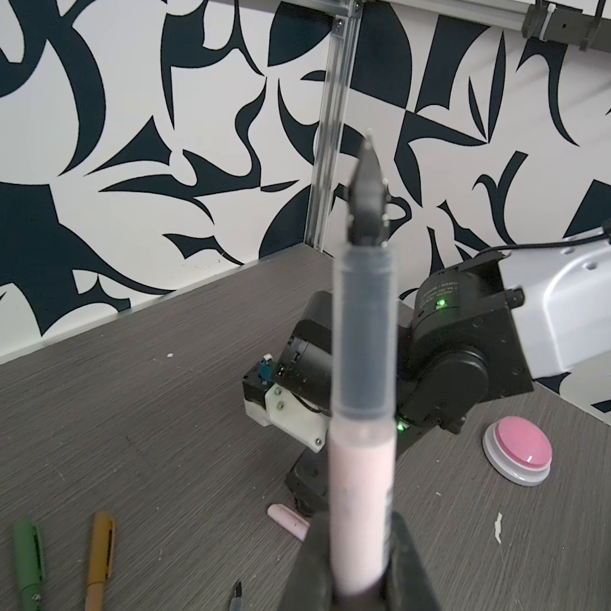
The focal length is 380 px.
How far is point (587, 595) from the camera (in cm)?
39.3
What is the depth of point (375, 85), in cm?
70.1
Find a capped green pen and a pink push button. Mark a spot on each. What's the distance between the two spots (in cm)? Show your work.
Capped green pen: at (31, 584), depth ~ 30.2 cm
Pink push button: at (519, 449), depth ~ 48.6 cm
Difference in the image plane ~ 46.4 cm
Depth difference = 48.6 - 30.2 = 18.4 cm
Total distance = sqrt(difference in the image plane**2 + depth difference**2) = sqrt(46.4**2 + 18.4**2) = 49.9 cm
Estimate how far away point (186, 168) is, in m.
0.589
